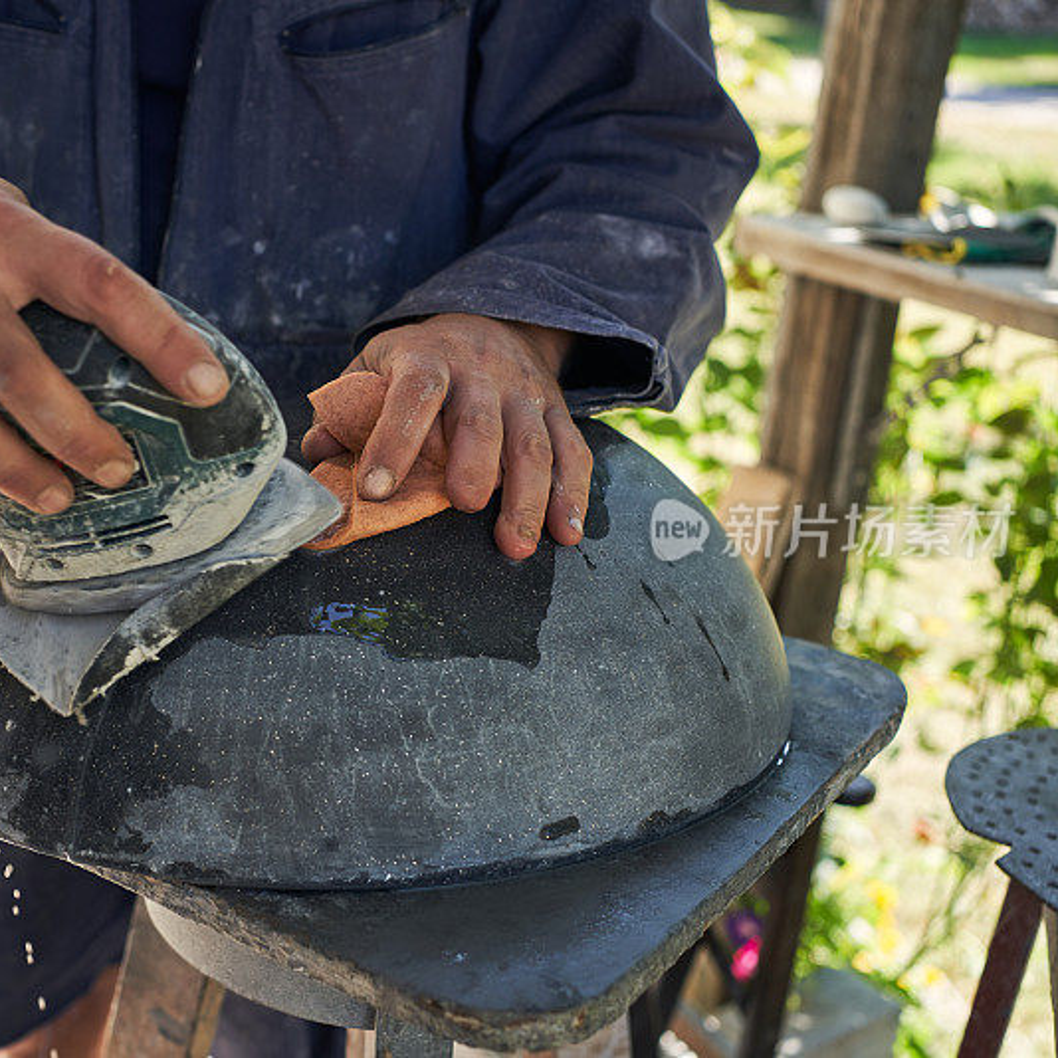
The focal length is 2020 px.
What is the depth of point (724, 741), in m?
0.847
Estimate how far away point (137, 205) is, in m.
1.049
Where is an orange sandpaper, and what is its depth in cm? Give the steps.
Position in the image: (339, 472)
Opposite edges: (341, 377), (395, 528)
Size in pixels = sqrt((395 - 341)^2 + (528 - 377)^2) = 160 px
Actual size ≈ 6.9 cm
Depth = focal length * actual size / size in pixels = 2020 * 6.9 / 160 = 87.1 cm
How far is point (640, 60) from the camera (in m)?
1.023
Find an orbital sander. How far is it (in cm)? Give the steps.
Position in the image: (137, 528)
Opposite edges: (10, 670), (260, 381)
Size in pixels = sqrt((260 - 10)^2 + (670 - 381)^2) = 382 px
Actual size ≈ 15.1 cm
Depth = focal length * actual size / size in pixels = 2020 * 15.1 / 382 = 79.8 cm
